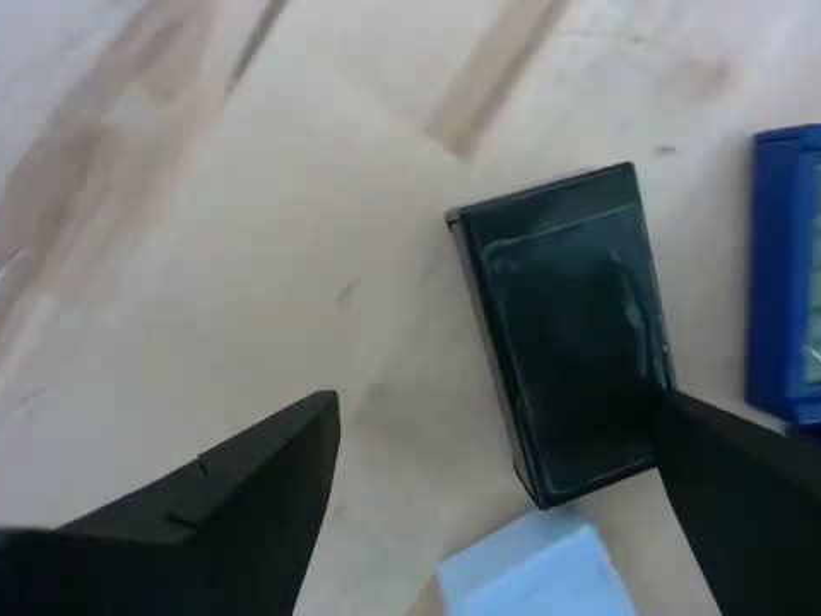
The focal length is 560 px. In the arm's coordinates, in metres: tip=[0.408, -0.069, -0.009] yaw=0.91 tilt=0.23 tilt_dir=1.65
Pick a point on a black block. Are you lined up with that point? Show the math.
Black block: at (568, 356)
Spot straight below the gripper: (499, 410)
Offset right in the picture ≈ 0.010 m
Offset up in the picture ≈ 0.013 m
Picture right, in the arm's axes = (cos(yaw), sin(yaw)) = (cos(0.91), sin(0.91)) = (0.614, 0.790)
Picture up, in the arm's axes = (-sin(yaw), cos(yaw)) = (-0.790, 0.614)
Move = offset right × picture right + offset up × picture up = 0.010 × (0.614, 0.790) + 0.013 × (-0.790, 0.614) = (-0.004, 0.016) m
Target = tip + move = (0.408, -0.069) + (-0.004, 0.016) = (0.404, -0.053) m
Distance to move = √((-0.004)² + 0.016²) = 0.016 m
Lined up (within 0.02 m)? 0.016 < 0.02, so yes
